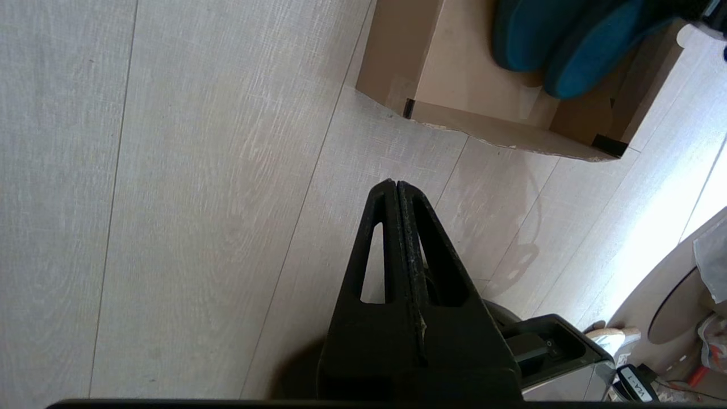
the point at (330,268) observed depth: 49.9 cm.
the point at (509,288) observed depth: 68.9 cm.
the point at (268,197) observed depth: 40.9 cm.
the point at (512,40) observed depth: 38.9 cm.
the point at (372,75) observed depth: 35.5 cm.
